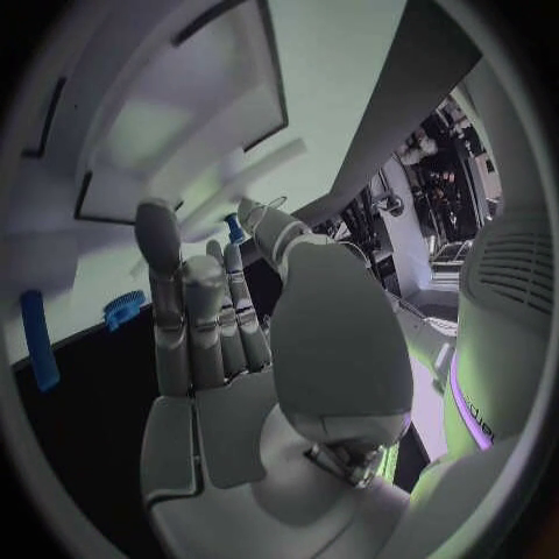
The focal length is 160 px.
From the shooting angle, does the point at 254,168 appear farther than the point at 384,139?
No

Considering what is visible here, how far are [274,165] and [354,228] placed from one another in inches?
23.86

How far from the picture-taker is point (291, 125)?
73mm

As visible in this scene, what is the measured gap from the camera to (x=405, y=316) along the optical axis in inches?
15.26

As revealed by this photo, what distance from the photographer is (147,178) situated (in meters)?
0.036

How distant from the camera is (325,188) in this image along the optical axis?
0.708 feet

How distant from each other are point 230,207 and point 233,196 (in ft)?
0.045

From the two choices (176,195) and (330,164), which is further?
(330,164)

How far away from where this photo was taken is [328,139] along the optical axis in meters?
0.100

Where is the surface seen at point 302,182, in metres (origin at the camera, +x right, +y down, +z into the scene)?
(0.028, -0.083, 0.156)

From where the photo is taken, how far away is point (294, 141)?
0.087m

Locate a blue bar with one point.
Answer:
(42, 340)

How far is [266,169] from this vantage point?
9.5cm

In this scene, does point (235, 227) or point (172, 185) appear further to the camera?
point (235, 227)

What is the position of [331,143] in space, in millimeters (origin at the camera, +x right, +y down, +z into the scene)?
(45, -89, 107)

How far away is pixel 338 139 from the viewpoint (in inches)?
4.08

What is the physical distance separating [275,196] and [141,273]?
15.4 centimetres

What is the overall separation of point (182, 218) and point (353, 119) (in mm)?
139
